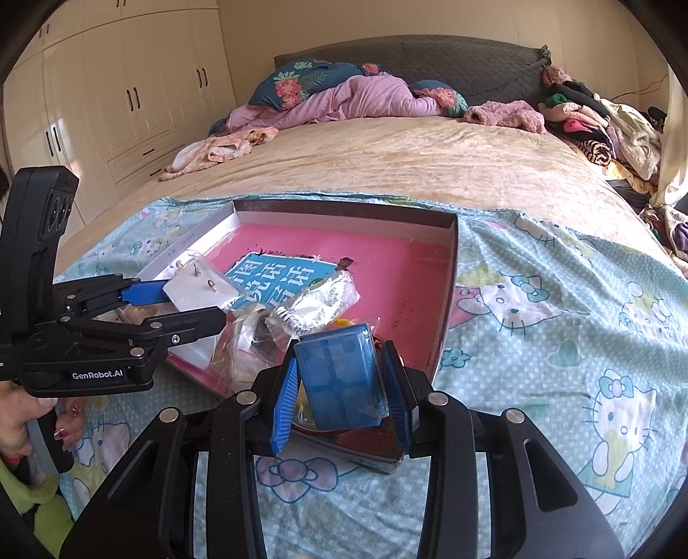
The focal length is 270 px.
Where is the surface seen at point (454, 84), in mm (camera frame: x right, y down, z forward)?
(744, -1303, 1259)

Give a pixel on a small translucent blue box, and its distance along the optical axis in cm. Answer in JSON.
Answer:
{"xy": [340, 379], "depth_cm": 10.6}

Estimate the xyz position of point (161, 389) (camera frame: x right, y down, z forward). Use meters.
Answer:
(-0.144, 0.085, 0.161)

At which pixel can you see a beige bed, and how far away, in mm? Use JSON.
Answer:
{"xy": [409, 155], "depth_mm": 525}

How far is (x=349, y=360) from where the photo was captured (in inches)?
4.19

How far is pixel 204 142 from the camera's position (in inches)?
36.50

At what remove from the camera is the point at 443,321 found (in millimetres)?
155

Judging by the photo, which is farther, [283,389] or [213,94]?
[213,94]

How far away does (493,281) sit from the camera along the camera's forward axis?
20.9 centimetres

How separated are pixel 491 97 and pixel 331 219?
1.742 m

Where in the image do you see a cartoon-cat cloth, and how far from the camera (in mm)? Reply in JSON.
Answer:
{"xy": [559, 323], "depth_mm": 153}

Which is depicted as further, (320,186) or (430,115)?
(430,115)

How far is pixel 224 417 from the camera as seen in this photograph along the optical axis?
0.210 ft

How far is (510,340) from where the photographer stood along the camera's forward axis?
6.26 inches

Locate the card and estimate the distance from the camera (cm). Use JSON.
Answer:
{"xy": [200, 286], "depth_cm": 17.3}

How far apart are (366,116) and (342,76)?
30.5 cm

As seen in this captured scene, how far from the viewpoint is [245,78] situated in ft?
6.574

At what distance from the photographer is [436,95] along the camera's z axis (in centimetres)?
103.3

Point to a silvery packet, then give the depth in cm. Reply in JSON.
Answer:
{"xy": [318, 301], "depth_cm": 17.0}

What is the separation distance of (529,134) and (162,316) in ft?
4.282

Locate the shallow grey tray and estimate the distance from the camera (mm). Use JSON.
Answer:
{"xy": [344, 211], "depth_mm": 289}

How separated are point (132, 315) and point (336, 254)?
217 millimetres

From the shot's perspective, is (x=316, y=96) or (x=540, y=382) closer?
(x=540, y=382)
